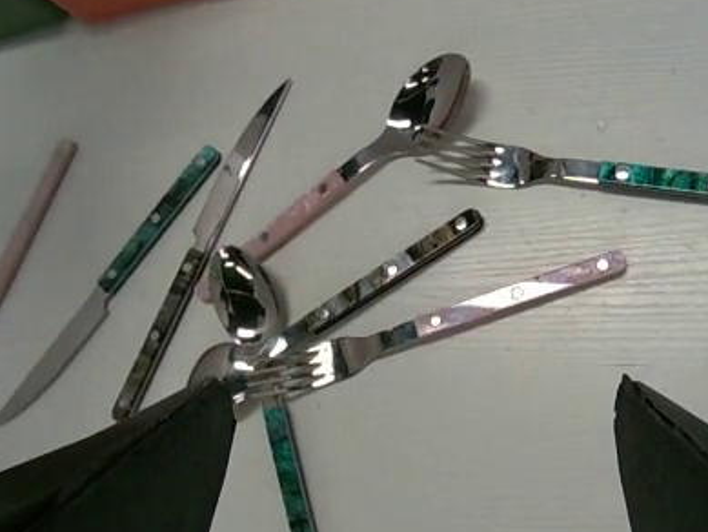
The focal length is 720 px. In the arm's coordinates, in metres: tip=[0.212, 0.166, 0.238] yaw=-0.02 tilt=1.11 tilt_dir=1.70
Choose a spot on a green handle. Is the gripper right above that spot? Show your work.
Green handle: at (206, 161)
Going straight down, the gripper lands at: (574, 437)
Gap right in the picture ≈ -0.221 m
Gap up in the picture ≈ 0.171 m
Picture right, in the arm's axes = (cos(yaw), sin(yaw)) = (cos(-0.02), sin(-0.02)) = (1.000, -0.020)
Picture up, in the arm's axes = (-sin(yaw), cos(yaw)) = (0.020, 1.000)
Move = gap right × picture right + gap up × picture up = -0.221 × (1.000, -0.020) + 0.171 × (0.020, 1.000) = (-0.218, 0.175) m
Target = tip + move = (0.212, 0.166) + (-0.218, 0.175) = (-0.006, 0.341) m
Distance to move = √((-0.218)² + 0.175²) = 0.280 m
Lined up (within 0.02 m)? 0.280 ≥ 0.02, so no
